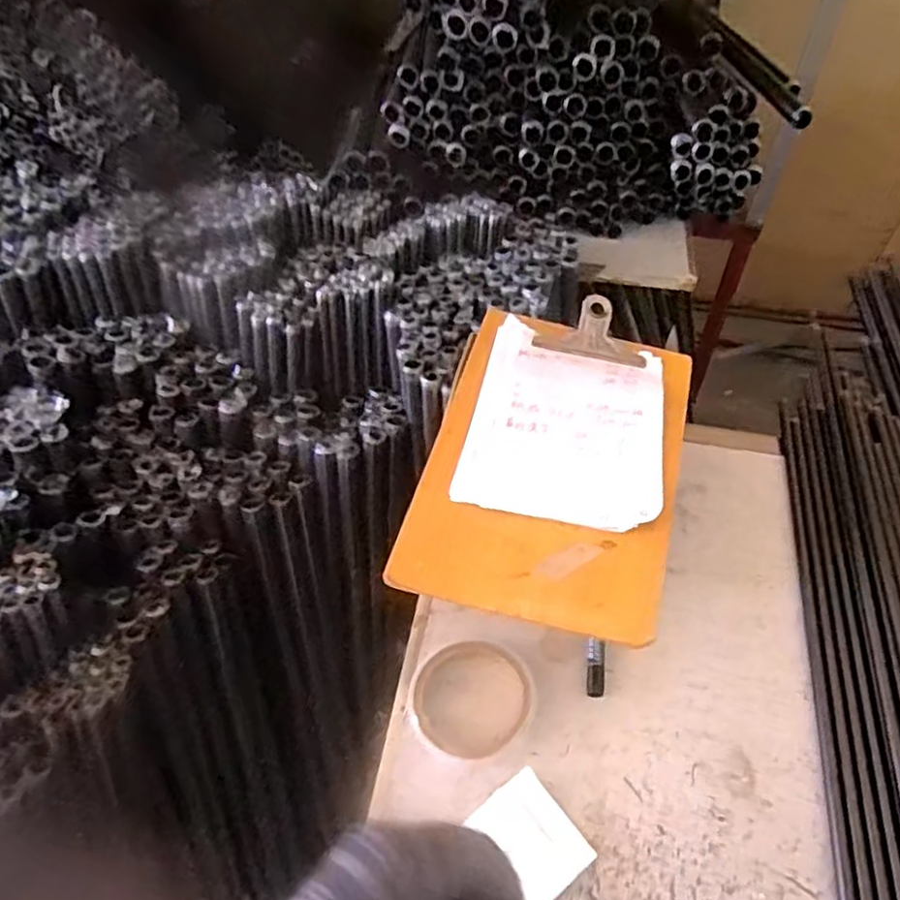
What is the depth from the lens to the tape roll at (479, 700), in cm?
53.2
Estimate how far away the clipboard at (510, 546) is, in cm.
54.6
